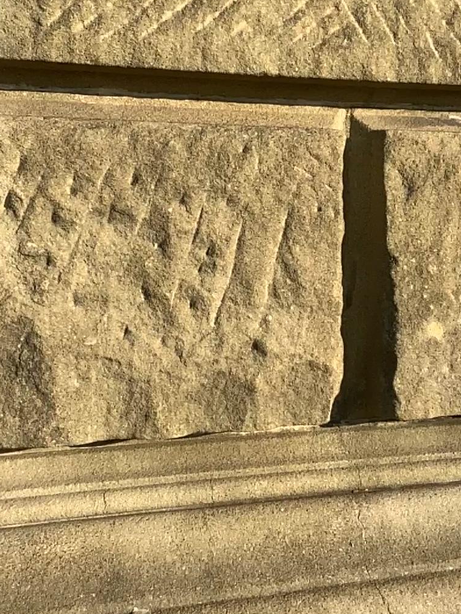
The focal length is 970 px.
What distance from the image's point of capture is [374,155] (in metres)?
1.43

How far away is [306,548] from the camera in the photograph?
1.44 metres

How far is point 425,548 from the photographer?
4.85ft

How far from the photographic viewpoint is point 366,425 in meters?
1.56

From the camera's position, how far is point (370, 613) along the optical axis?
54.8 inches

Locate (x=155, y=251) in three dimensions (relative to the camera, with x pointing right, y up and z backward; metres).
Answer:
(-0.10, 0.08, -1.33)

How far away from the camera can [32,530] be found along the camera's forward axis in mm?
1368

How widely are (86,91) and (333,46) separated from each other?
0.35 metres

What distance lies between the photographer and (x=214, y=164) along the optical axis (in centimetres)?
134

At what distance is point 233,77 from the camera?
1.39 m

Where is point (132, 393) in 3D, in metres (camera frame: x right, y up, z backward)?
(-0.13, -0.12, -1.34)

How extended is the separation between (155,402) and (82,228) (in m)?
0.26

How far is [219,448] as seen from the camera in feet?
4.88

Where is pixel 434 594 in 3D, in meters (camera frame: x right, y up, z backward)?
(0.30, -0.42, -1.43)
